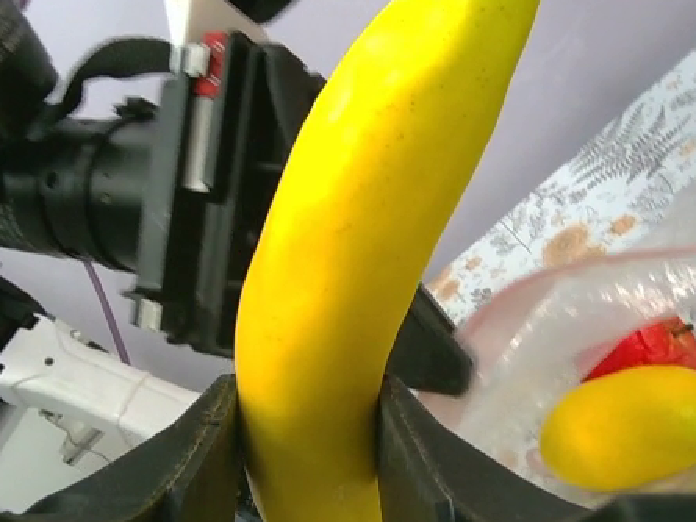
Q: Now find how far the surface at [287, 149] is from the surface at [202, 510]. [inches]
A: 5 in
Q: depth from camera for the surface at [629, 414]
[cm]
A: 30 cm
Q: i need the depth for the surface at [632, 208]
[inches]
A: 21 in
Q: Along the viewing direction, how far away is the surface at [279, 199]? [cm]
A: 11 cm
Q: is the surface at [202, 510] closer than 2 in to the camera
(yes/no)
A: no
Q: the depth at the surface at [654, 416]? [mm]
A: 297 mm
